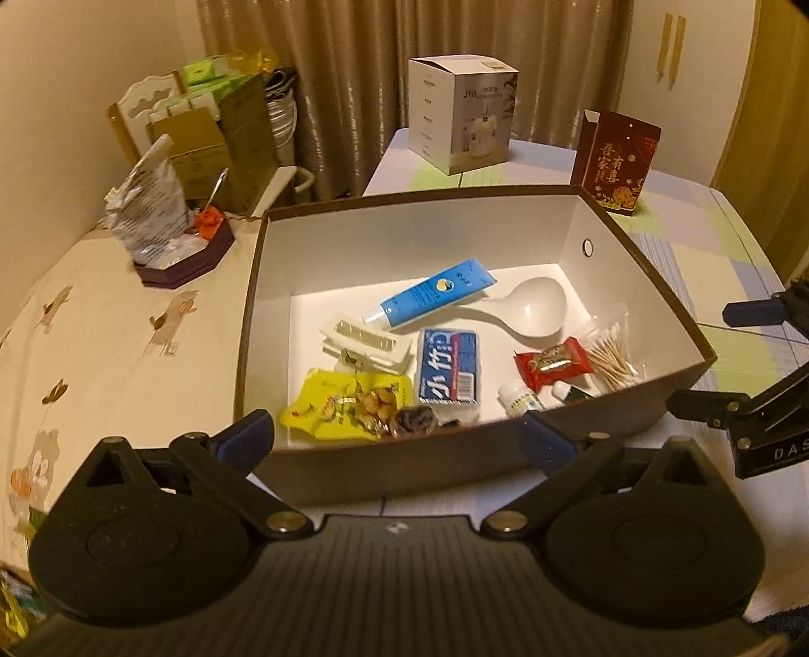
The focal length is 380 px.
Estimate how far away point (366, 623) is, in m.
0.038
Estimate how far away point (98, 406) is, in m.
0.626
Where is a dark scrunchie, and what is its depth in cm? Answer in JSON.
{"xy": [415, 422], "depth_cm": 28.4}
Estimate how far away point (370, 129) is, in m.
1.528
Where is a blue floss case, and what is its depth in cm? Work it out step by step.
Position in the image: (448, 374)
Endpoints: (415, 375), (480, 375)
Apparent size = 480 - 415 = 65 px
Real size ≈ 5.5 cm
Depth = focal length × real size / apparent size = 380 × 5.5 / 65 = 32.2 cm
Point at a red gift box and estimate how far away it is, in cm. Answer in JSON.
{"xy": [615, 162], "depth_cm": 46.6}
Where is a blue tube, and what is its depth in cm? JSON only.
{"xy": [435, 291], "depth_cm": 37.6}
